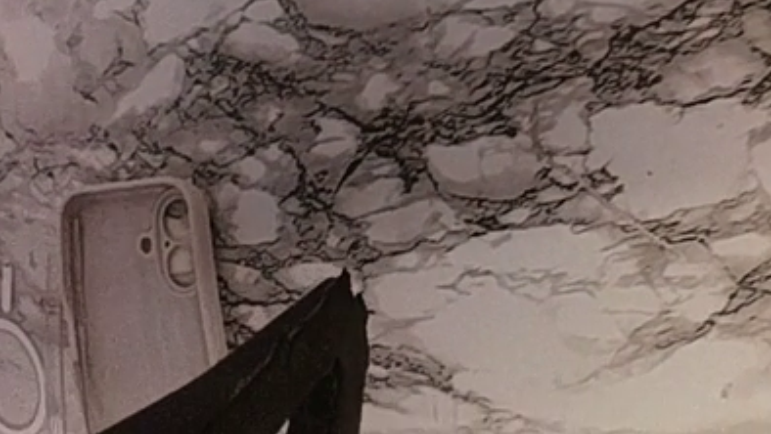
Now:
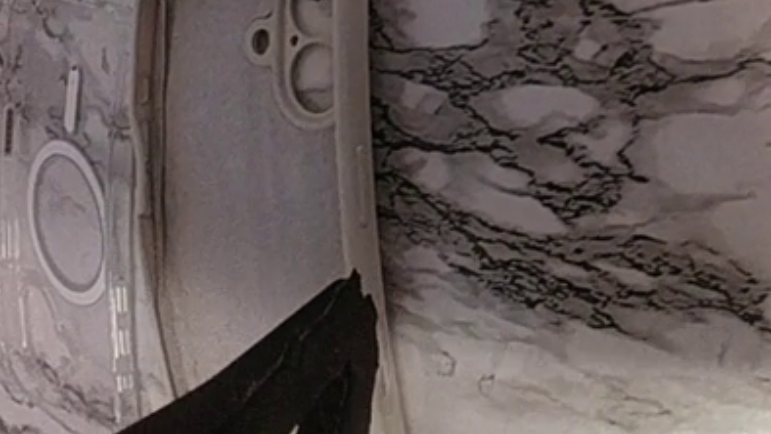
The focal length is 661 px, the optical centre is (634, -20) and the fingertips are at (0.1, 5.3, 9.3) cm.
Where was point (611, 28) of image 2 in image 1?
[345, 228]
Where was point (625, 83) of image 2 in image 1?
[355, 258]
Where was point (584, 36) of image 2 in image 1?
[331, 233]
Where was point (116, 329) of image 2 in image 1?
out of view
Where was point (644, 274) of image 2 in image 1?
[381, 367]
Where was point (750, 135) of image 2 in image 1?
[426, 283]
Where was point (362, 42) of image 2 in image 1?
[208, 242]
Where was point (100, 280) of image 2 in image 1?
[39, 417]
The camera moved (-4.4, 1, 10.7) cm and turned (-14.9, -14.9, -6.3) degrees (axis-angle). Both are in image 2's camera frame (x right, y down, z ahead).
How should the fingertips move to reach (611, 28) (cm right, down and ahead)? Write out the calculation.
Same point in image 1: (345, 228)
Lens distortion: too large to triangulate
Depth by eye ≈ 13.4 cm
Right of the camera = (x - centre x) · depth / focal length = (611 - 634) · 13.4 / 661 = -0.5 cm
Down from the camera = (y - centre y) · depth / focal length = (28 - (-20)) · 13.4 / 661 = 1.0 cm
Offset = (right, down, depth) - fingertips = (-0.5, 1.0, 13.4) - (0.1, 5.3, 9.3) = (-0.6, -4.3, 4.1) cm
Between the fingers? no
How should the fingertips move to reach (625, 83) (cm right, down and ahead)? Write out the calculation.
Same point in image 1: (355, 258)
Lens distortion: too large to triangulate
Depth by eye ≈ 13.2 cm
Right of the camera = (x - centre x) · depth / focal length = (625 - 634) · 13.2 / 661 = -0.2 cm
Down from the camera = (y - centre y) · depth / focal length = (83 - (-20)) · 13.2 / 661 = 2.1 cm
Offset = (right, down, depth) - fingertips = (-0.2, 2.1, 13.2) - (0.1, 5.3, 9.3) = (-0.3, -3.2, 3.9) cm
Between the fingers? no
